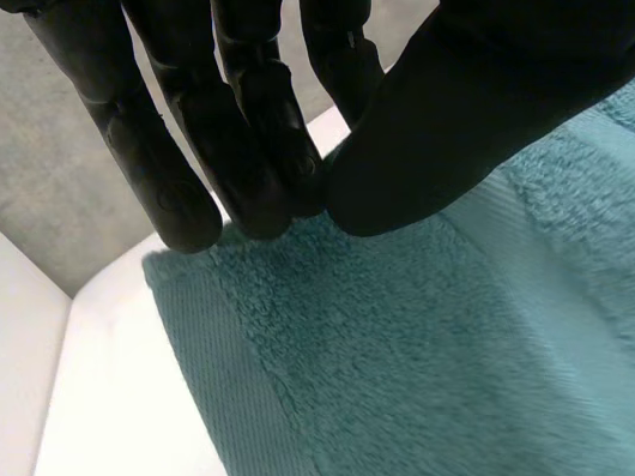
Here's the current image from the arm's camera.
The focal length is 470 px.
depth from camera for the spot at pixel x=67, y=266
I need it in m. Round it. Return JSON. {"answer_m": 0.62}
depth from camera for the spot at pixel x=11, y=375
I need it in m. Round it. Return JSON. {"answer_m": 0.41}
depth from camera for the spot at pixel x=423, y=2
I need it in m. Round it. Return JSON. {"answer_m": 0.69}
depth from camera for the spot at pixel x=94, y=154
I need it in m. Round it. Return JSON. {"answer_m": 0.59}
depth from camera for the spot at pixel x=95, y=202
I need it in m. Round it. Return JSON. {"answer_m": 0.61}
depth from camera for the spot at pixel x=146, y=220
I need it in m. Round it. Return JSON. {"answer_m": 0.64}
